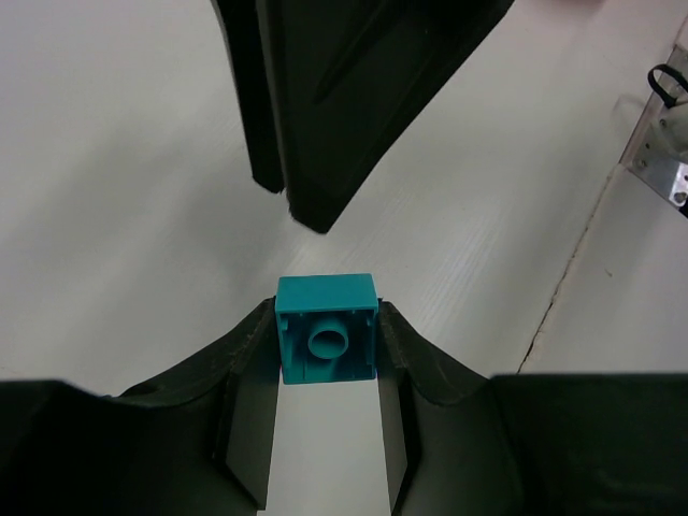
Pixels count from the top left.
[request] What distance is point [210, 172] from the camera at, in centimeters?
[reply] about 34.6 cm
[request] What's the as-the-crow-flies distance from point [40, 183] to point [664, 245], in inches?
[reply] about 23.4 in
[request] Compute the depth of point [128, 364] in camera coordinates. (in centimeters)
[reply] about 30.6 cm
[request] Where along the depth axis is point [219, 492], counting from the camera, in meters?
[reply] about 0.074 m
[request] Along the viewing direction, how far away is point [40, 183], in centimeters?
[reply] about 31.2 cm
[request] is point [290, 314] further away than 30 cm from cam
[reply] no
